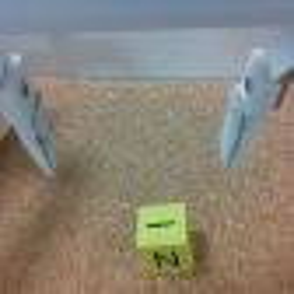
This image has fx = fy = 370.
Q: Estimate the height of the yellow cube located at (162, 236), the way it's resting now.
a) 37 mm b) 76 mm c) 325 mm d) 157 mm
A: a
